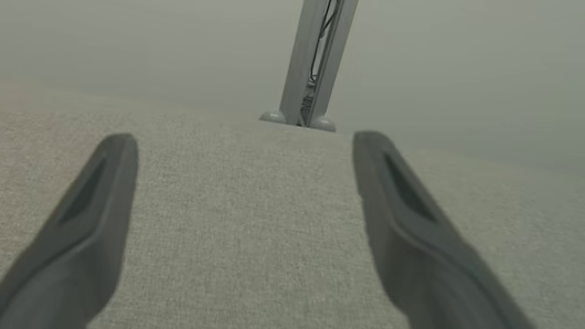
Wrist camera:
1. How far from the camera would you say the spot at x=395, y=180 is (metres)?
roughly 0.093 metres
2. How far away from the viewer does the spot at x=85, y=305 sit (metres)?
roughly 0.081 metres
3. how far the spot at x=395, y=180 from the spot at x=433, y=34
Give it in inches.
roughly 26.8 inches
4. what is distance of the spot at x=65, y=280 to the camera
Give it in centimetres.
roughly 7.5 centimetres
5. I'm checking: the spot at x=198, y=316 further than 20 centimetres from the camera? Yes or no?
yes
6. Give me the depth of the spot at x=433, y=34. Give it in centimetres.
roughly 72.9 centimetres
